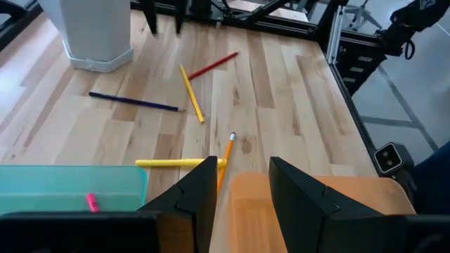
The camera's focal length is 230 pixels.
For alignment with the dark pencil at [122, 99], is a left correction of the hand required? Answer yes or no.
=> yes
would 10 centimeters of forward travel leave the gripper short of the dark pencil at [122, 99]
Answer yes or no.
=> yes
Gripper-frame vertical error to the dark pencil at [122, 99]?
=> down by 3.5 centimeters
